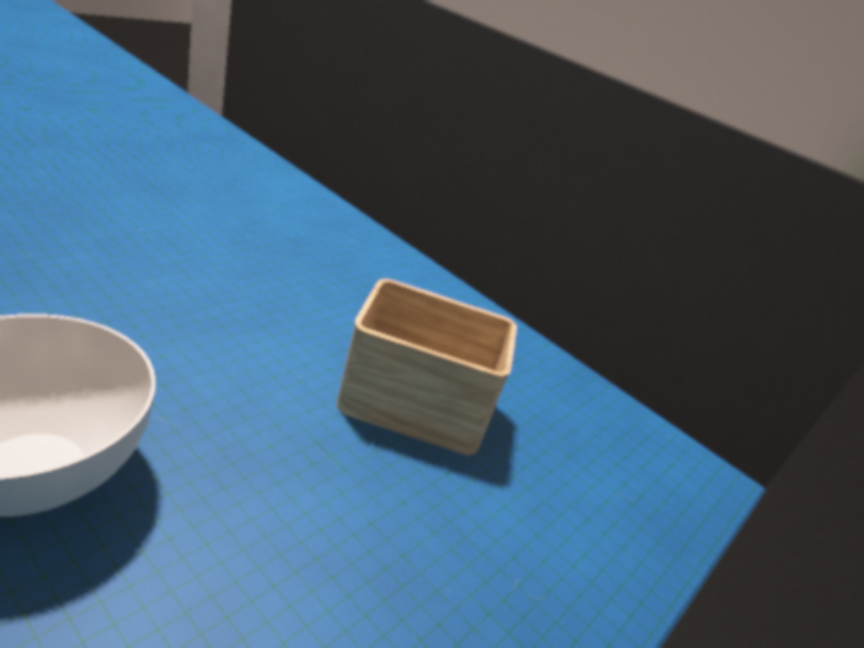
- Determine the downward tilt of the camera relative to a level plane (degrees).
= 32
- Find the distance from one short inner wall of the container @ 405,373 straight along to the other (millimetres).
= 83
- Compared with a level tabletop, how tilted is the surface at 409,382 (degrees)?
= 90
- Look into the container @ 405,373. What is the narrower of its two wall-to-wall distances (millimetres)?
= 57
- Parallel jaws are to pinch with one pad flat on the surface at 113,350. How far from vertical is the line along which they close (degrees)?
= 83
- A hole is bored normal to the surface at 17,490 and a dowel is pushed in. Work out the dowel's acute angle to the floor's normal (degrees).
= 85
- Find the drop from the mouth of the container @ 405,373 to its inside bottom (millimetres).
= 57
